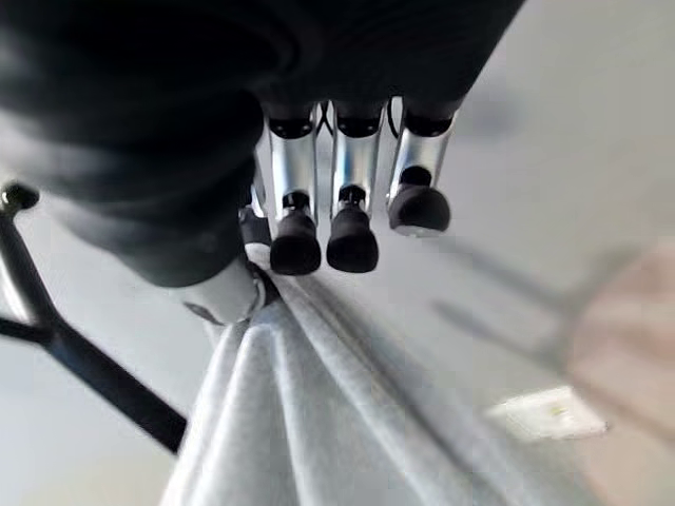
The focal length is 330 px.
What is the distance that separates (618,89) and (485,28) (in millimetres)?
389

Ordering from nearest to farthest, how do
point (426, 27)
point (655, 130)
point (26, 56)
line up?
point (26, 56)
point (426, 27)
point (655, 130)

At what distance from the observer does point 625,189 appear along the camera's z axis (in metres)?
0.329

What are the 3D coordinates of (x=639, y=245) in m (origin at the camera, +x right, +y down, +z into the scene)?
(0.315, -0.024, 0.329)

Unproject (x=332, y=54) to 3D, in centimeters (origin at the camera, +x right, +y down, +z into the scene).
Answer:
(0.2, -4.2, 6.5)

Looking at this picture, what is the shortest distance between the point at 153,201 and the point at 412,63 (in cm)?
6.2

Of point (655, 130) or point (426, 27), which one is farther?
point (655, 130)

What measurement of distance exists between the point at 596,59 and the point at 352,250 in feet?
1.274

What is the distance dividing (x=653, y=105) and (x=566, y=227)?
0.135 meters

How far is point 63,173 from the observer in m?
0.057

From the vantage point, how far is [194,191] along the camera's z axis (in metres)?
0.069

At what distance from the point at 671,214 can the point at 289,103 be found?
415 millimetres

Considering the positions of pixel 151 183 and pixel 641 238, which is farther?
pixel 641 238

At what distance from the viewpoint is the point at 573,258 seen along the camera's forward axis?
0.354 meters

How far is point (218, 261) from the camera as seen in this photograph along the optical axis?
9.4 cm

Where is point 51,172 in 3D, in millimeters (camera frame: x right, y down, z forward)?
(-46, -17, 57)

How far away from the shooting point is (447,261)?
401mm

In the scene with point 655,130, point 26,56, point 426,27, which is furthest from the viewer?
point 655,130

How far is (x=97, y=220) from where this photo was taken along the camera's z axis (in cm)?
6.9

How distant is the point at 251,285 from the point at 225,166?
55 millimetres

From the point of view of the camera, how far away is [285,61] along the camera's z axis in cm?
6.0

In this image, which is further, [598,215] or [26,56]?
[598,215]

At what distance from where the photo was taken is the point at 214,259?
9.1 centimetres
